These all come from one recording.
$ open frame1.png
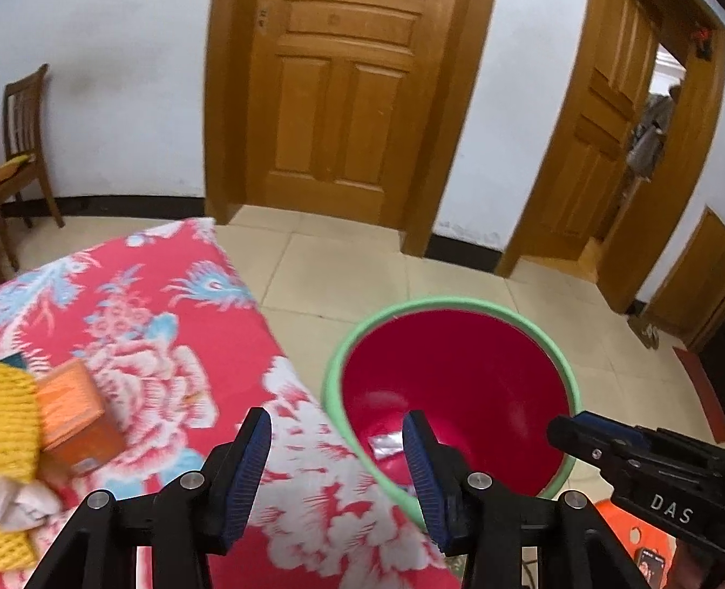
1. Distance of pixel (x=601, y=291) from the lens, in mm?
1731 millimetres
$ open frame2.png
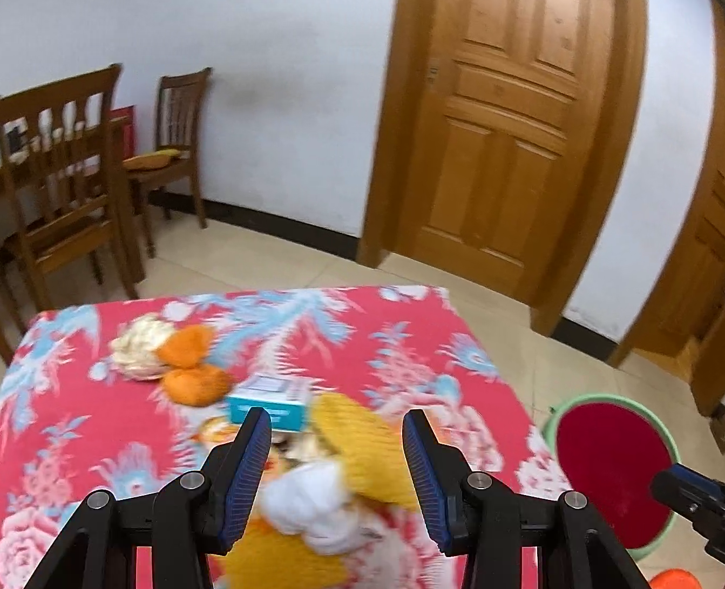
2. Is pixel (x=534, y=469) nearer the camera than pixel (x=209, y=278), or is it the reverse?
pixel (x=534, y=469)
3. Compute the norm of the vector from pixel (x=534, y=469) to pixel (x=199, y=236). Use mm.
1825 millimetres
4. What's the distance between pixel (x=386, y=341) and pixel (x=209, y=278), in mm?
1228 millimetres
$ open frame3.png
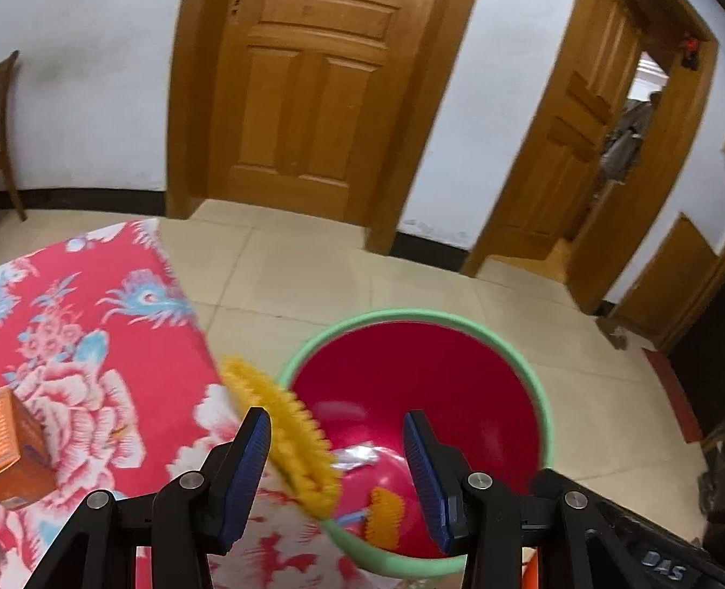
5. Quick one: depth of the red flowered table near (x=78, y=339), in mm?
179 millimetres
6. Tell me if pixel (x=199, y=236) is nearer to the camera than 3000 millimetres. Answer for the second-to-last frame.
yes
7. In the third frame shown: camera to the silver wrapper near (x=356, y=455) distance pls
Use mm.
425 millimetres
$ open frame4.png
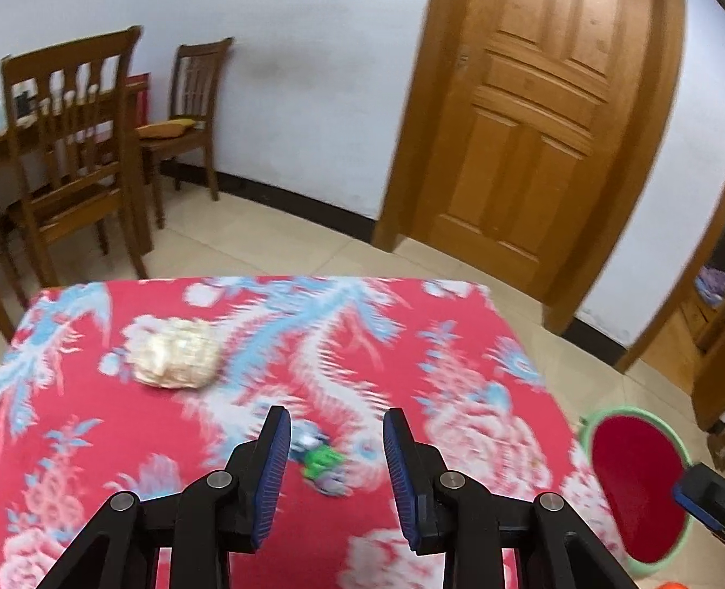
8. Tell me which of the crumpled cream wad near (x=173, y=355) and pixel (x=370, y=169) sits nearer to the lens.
the crumpled cream wad near (x=173, y=355)
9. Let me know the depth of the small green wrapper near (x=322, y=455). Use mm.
198 millimetres
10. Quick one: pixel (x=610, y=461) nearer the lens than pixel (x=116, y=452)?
no
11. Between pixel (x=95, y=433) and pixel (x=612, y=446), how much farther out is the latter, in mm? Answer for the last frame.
192 millimetres
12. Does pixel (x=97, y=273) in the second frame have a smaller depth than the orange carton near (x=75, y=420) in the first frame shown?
no
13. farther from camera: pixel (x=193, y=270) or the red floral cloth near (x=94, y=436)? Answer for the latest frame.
pixel (x=193, y=270)
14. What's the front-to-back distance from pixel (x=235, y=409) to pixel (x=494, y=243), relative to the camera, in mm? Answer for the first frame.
1212 millimetres
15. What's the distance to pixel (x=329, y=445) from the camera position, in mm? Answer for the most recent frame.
218 millimetres
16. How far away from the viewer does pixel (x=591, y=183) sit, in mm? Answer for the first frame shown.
1517 millimetres
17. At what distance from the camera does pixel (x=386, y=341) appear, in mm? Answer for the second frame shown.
360 millimetres
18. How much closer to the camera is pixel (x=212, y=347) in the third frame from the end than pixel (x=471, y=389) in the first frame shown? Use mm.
101 millimetres
